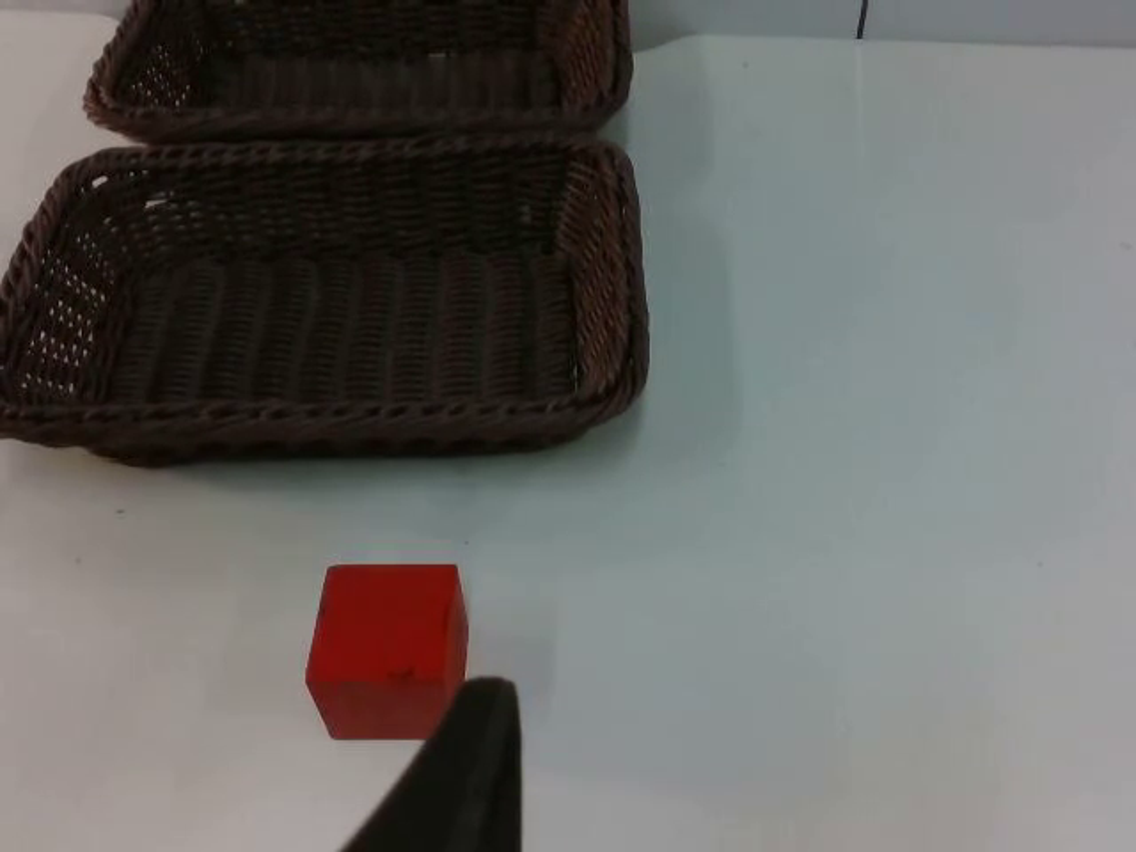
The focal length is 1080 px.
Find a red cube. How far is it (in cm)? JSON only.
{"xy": [389, 650], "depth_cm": 38.2}
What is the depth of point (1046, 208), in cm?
59.1
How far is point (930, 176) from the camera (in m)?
0.614
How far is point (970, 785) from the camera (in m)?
0.390
